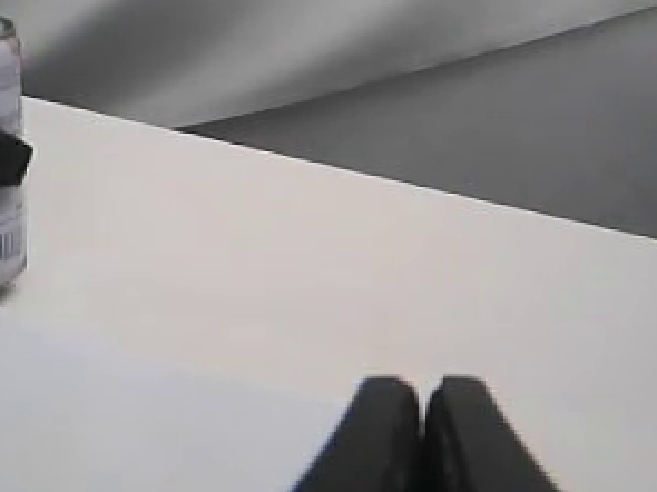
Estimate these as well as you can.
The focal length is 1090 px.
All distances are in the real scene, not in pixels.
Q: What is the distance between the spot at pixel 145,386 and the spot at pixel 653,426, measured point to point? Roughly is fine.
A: ~24 cm
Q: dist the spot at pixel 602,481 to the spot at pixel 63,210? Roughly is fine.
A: ~38 cm
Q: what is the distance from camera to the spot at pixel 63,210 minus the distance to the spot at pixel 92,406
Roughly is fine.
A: ~19 cm
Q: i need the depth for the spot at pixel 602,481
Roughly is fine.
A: ~47 cm
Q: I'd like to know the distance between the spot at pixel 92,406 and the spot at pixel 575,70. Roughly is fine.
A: ~59 cm
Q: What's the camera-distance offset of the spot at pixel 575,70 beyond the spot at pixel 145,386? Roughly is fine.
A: ~42 cm
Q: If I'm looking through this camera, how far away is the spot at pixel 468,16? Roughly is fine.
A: ~95 cm
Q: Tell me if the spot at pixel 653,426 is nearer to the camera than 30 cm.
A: no
